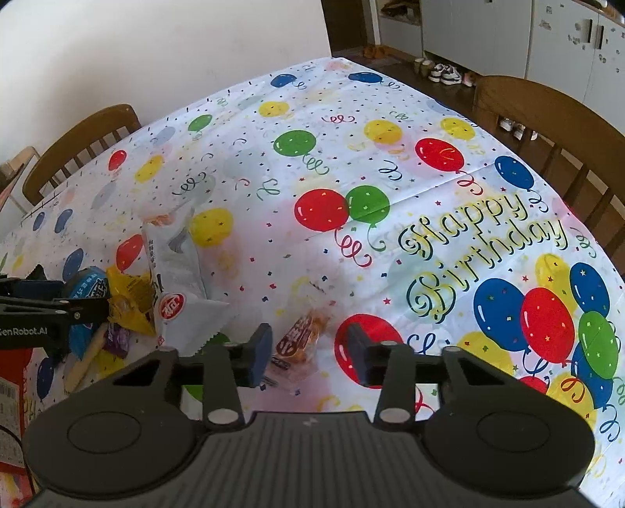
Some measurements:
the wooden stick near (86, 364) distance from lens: 0.179m.
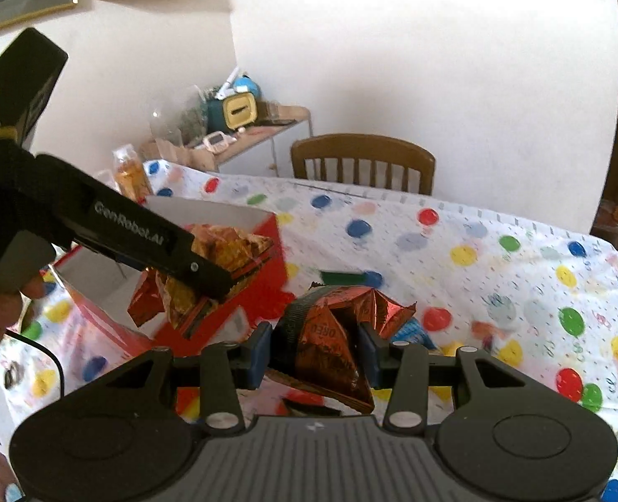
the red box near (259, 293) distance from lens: 0.360m.
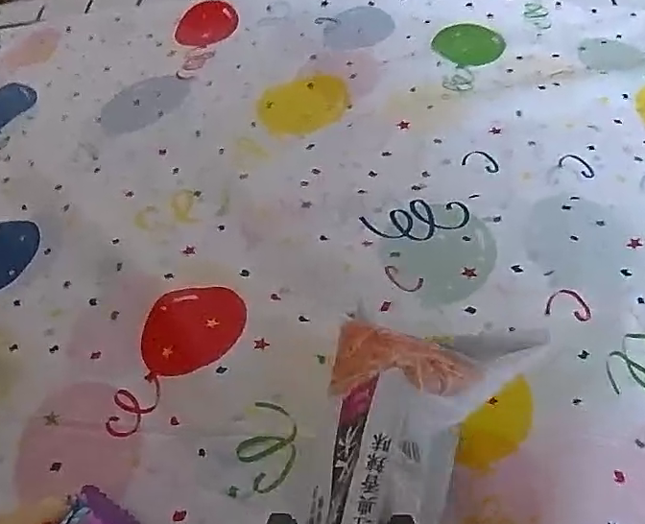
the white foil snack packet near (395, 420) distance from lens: 0.130m.
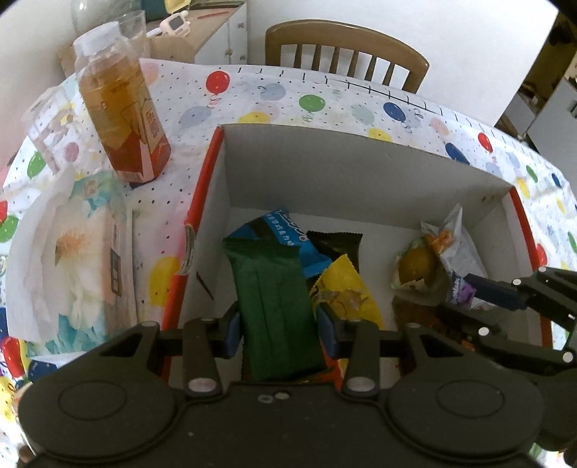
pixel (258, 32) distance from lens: 0.787m.
